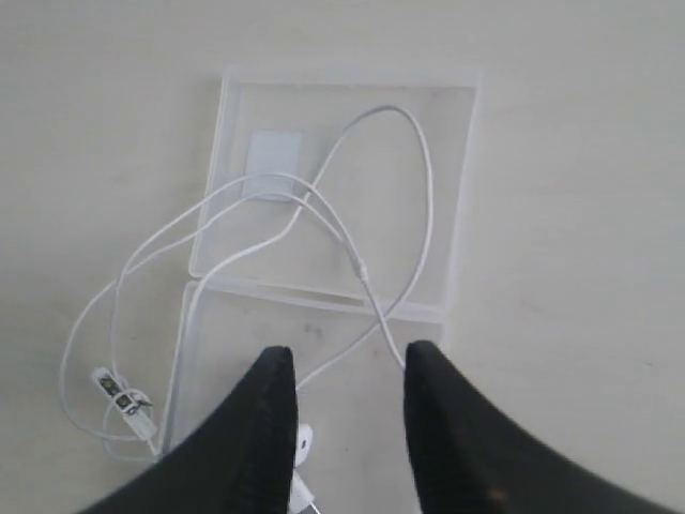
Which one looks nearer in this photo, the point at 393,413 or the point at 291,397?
the point at 291,397

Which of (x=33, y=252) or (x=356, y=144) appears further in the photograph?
(x=33, y=252)

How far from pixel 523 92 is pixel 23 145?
0.25m

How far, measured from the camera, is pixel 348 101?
0.753 ft

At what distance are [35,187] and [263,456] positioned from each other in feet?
0.82

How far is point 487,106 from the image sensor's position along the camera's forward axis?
0.697ft

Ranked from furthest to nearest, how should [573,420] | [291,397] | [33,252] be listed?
1. [33,252]
2. [573,420]
3. [291,397]

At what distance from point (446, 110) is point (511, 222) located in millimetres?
52

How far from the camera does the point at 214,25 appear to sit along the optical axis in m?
0.26

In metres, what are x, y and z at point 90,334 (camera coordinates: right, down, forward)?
(-0.120, 0.047, 0.256)

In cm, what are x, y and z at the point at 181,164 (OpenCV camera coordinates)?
(-7.6, -3.4, 25.2)

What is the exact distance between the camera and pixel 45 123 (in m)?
0.28

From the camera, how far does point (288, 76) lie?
240 mm

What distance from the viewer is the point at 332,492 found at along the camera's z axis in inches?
8.30

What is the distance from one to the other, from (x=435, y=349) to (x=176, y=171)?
0.588ft

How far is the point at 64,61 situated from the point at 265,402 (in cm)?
26.2

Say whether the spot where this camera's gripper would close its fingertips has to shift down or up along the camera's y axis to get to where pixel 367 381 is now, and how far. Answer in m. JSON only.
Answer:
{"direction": "down", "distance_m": 0.025}

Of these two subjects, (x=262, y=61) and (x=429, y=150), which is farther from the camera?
(x=262, y=61)

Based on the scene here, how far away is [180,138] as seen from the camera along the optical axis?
25.4cm

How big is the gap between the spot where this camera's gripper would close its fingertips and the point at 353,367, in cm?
9.6

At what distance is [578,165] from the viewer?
0.655 ft

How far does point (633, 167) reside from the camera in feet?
0.64

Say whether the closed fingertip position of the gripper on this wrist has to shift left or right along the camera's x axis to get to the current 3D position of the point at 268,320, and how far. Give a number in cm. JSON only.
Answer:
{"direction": "left", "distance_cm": 3.3}

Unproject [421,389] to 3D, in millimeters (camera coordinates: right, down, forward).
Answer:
(15, 29, 99)

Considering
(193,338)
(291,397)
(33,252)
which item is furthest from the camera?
(33,252)

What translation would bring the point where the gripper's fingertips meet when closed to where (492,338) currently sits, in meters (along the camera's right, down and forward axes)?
(0.056, 0.005, 0.081)

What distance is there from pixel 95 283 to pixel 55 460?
0.09 m
